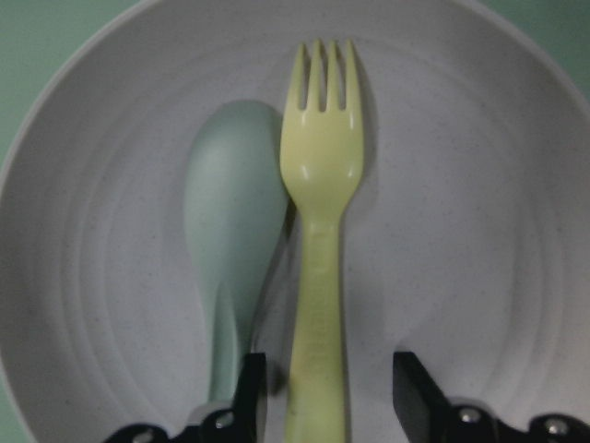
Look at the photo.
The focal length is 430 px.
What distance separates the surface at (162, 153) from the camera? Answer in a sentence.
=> Seen from the camera, the surface at (162, 153) lies at a depth of 147 millimeters.
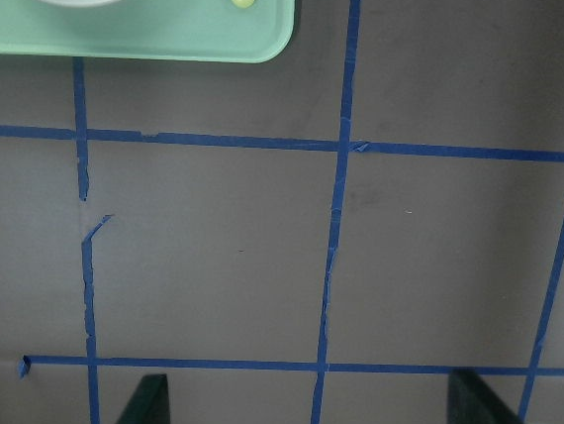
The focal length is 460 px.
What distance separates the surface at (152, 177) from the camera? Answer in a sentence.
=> Seen from the camera, the surface at (152, 177) lies at a depth of 434 millimeters.
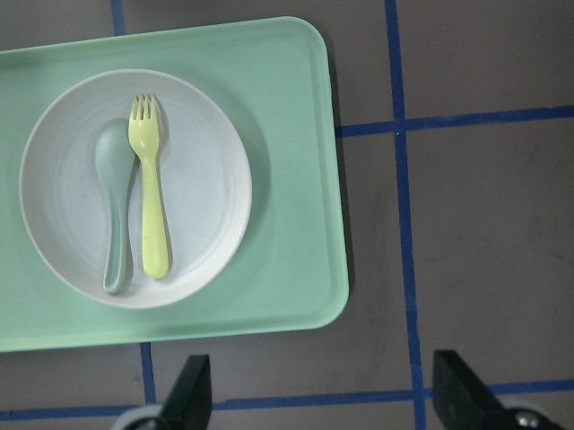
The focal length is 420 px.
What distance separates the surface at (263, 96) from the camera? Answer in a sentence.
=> Seen from the camera, the surface at (263, 96) lies at a depth of 363 millimeters.
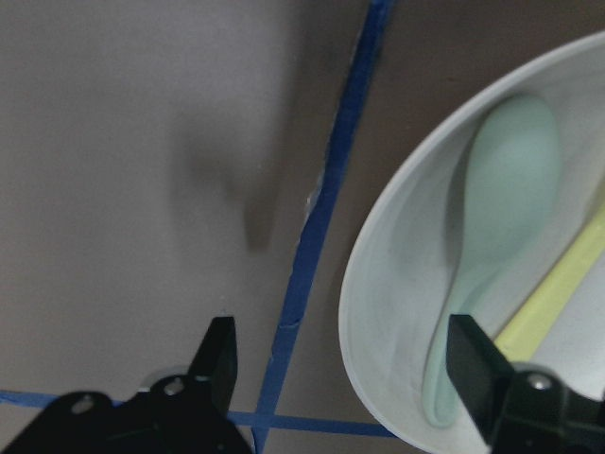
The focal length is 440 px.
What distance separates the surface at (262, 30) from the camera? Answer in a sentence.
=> Seen from the camera, the surface at (262, 30) lies at a depth of 142 millimeters.
